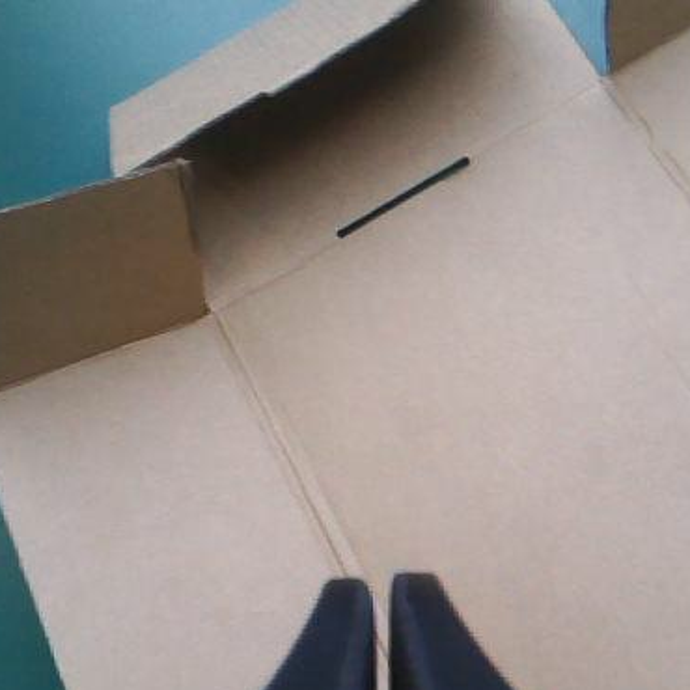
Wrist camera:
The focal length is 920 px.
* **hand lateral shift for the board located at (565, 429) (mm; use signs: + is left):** -71
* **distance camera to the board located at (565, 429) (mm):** 335
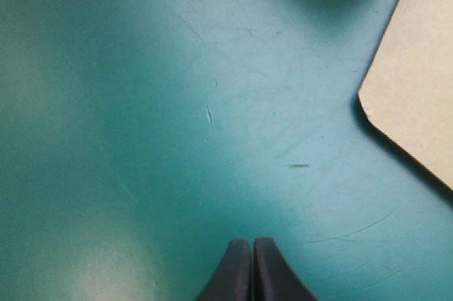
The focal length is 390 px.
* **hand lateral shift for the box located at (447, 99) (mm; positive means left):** -94
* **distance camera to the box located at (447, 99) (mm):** 187
